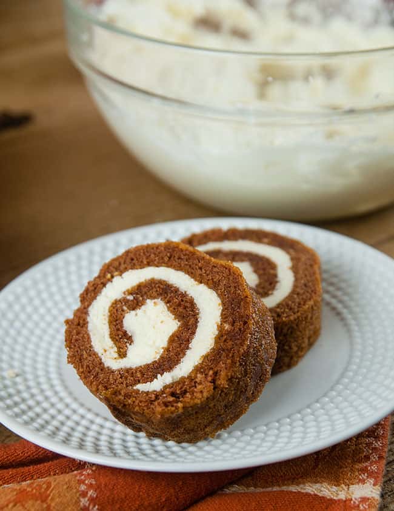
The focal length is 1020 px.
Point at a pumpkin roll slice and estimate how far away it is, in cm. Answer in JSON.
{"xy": [173, 342], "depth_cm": 37.9}
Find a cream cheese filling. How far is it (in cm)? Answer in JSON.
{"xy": [133, 321], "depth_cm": 39.2}
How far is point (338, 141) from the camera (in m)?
0.46
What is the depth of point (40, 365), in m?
0.41
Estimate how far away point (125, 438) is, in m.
0.38
